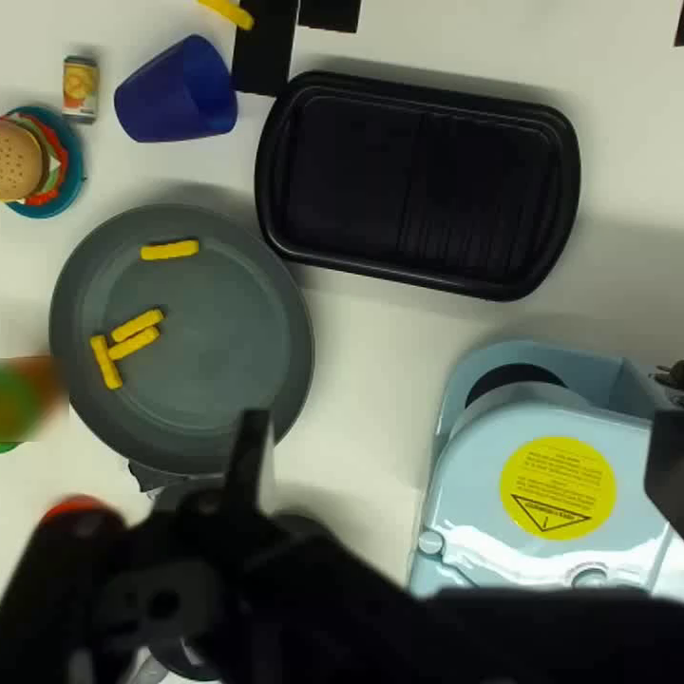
Judging from the image, the blue cup is about 97 millimeters long.
The dark round plate at (x=225, y=364) lies at roughly 657 millimeters from the camera.
Relative to the camera, the blue cup sits at a depth of 537 millimeters.
